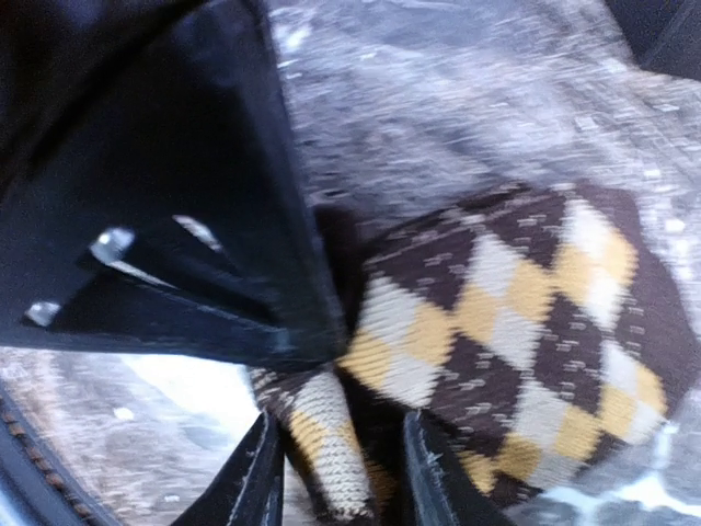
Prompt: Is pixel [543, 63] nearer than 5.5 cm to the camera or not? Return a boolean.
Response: false

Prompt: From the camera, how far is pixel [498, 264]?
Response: 9 cm

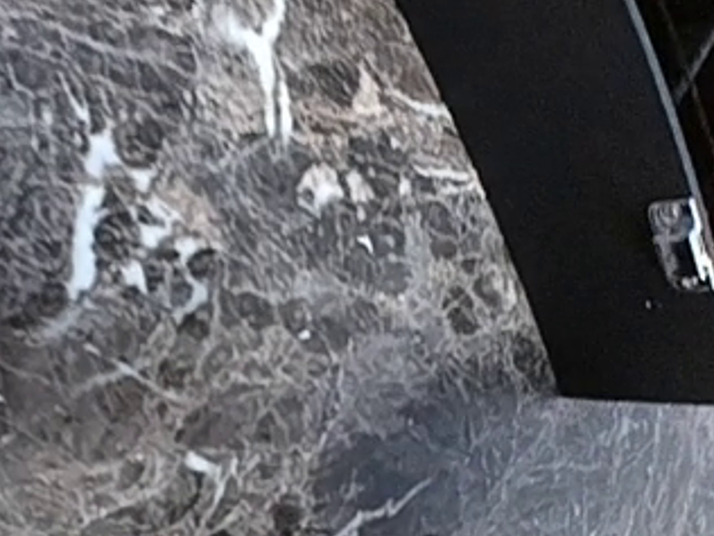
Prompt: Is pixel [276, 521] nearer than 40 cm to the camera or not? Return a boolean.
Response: true

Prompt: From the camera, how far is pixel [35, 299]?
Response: 16 cm

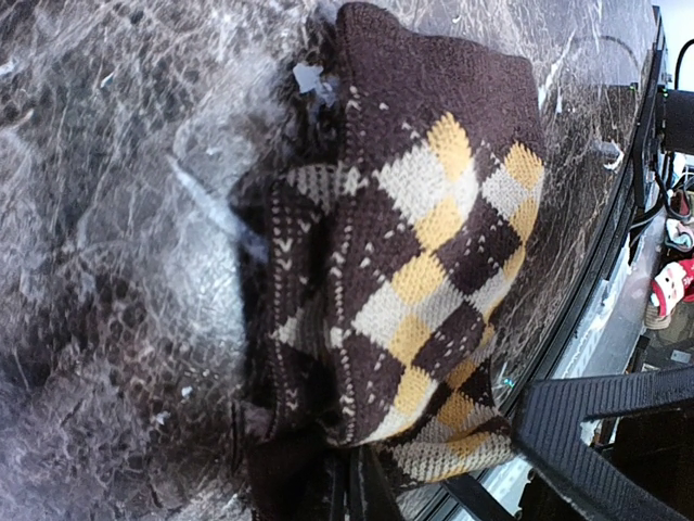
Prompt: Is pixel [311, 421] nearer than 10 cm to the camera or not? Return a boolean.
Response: true

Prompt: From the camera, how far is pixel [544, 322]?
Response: 17 cm

